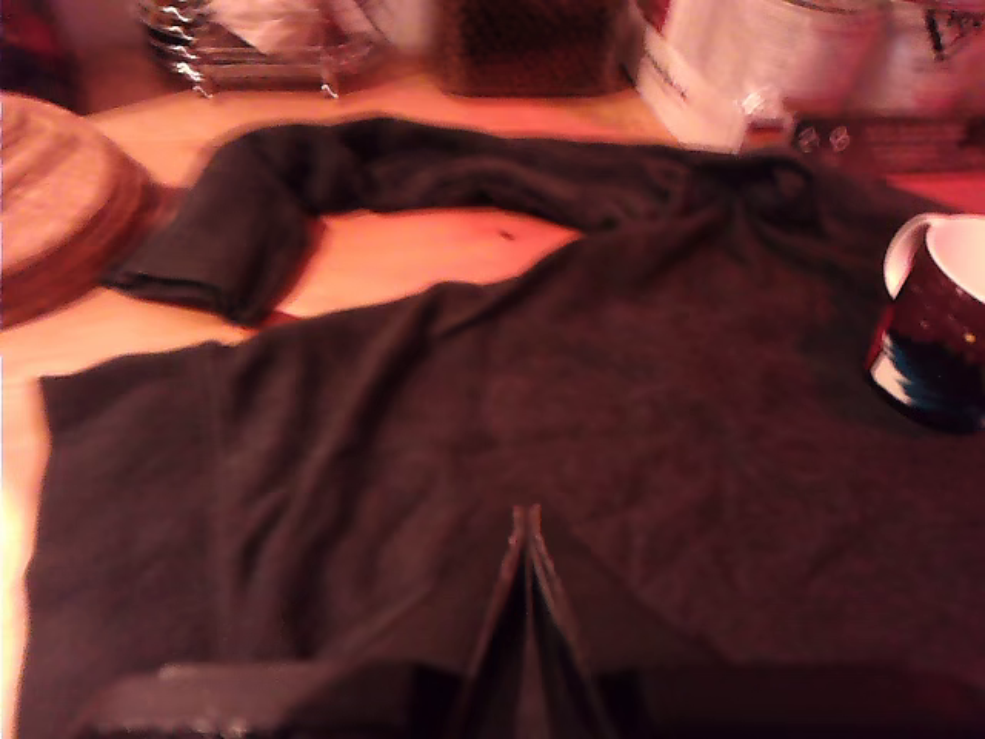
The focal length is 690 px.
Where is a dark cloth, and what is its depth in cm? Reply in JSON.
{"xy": [254, 501], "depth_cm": 26.4}
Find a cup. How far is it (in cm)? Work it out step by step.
Location: (925, 362)
Edges: (925, 214), (925, 422)
Apparent span = 422 − 214 = 208 px
Actual span ≈ 10.7 cm
Distance from the camera = focal length × actual span ÷ apparent span = 690 × 10.7 ÷ 208 = 35.5 cm
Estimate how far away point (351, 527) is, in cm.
26.3
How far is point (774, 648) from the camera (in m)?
0.257
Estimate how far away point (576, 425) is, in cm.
31.8
